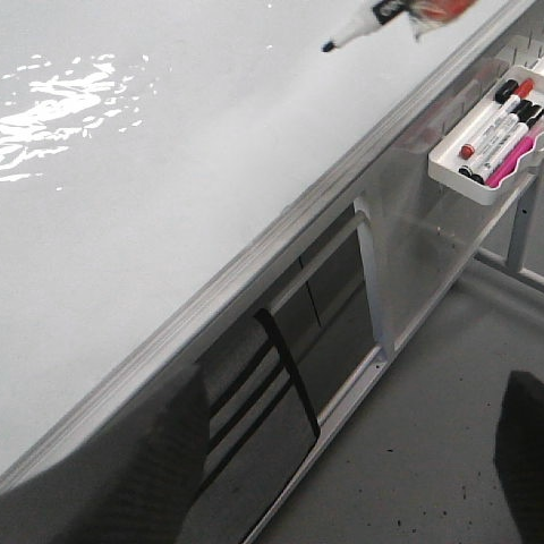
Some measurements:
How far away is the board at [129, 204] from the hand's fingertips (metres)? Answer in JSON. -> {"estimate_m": 0.246}
